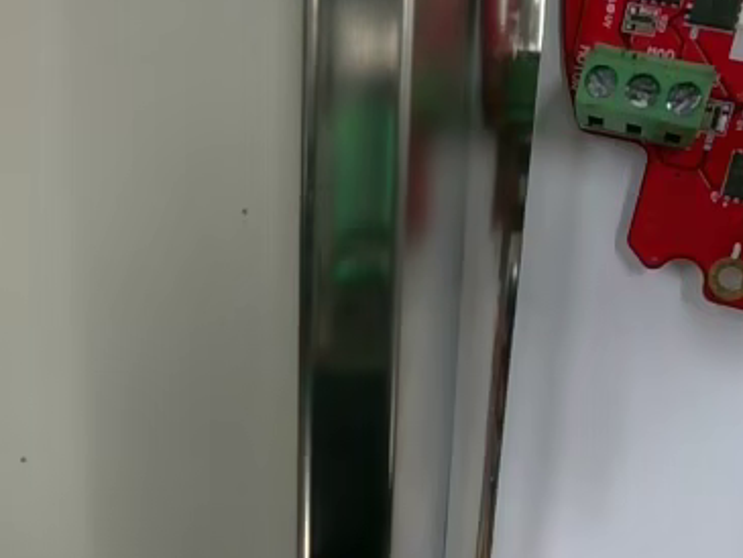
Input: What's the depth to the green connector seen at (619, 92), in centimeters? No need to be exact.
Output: 9 centimeters.
